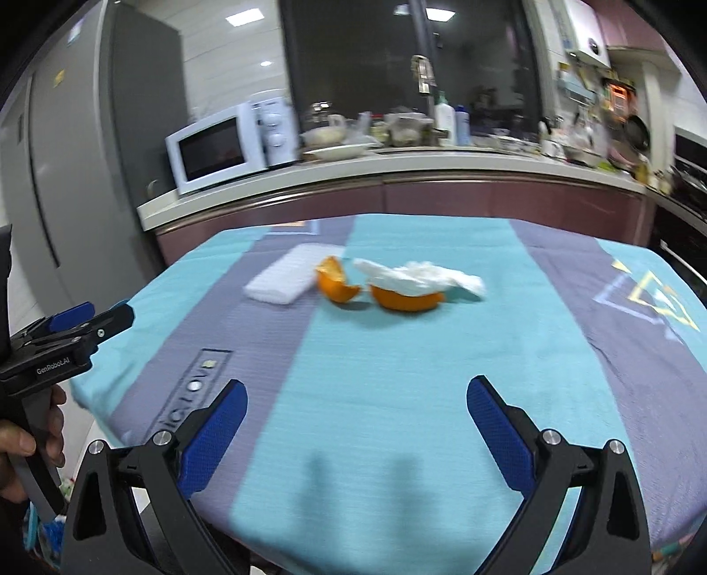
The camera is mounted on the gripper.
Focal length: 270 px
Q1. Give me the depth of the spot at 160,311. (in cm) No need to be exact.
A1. 29

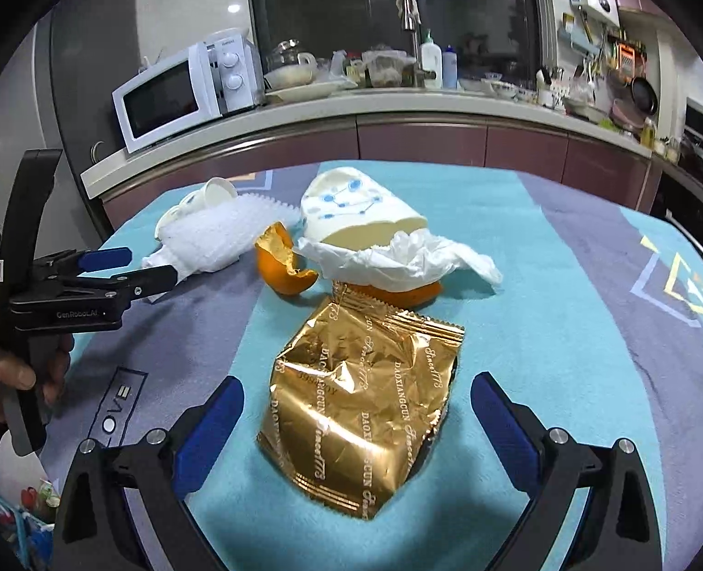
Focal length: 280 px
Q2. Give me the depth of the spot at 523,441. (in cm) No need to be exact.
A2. 6

